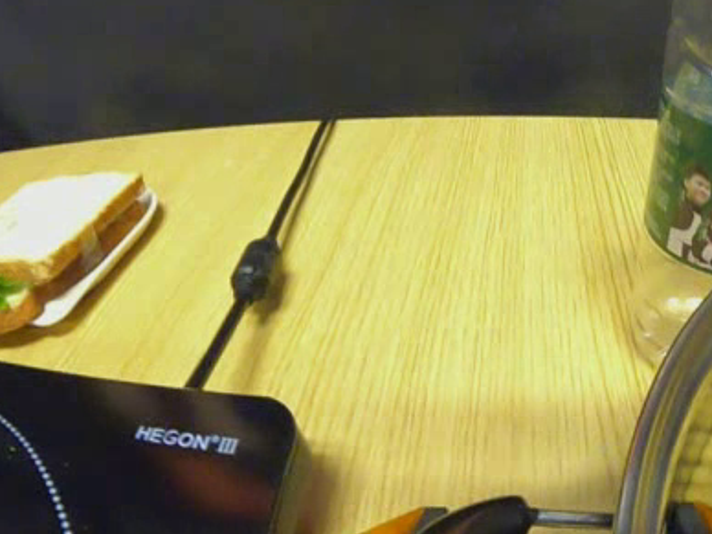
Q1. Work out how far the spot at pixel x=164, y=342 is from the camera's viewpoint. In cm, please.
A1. ~26.6 centimeters.

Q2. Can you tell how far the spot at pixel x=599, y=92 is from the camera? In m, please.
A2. ~0.403 meters.

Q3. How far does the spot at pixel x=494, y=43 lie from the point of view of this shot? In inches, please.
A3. ~15.7 inches.

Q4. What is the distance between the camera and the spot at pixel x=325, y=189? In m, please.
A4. ~0.357 meters.

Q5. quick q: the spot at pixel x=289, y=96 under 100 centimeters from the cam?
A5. Yes.

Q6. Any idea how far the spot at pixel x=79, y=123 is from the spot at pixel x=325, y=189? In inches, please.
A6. ~14.2 inches.

